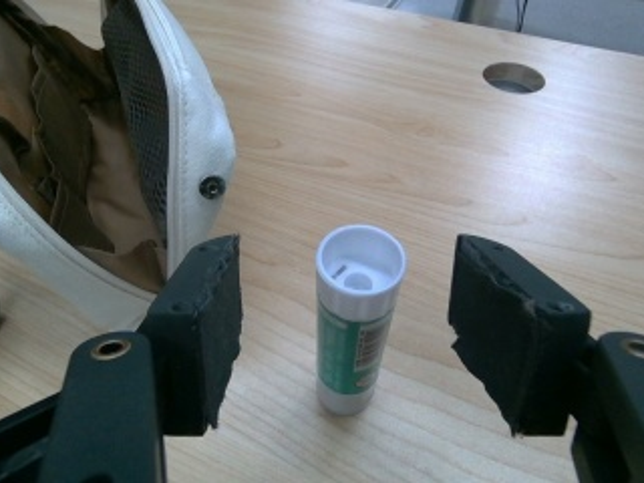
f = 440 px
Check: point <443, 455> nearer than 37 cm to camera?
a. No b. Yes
b
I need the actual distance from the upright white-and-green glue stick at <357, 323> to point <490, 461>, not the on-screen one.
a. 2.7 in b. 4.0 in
b
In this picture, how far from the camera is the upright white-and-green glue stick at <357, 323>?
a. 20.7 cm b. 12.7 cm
b
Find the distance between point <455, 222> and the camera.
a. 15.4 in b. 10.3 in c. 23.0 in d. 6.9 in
b
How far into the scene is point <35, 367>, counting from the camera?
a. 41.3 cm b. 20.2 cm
b
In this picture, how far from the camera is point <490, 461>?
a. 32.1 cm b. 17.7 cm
b
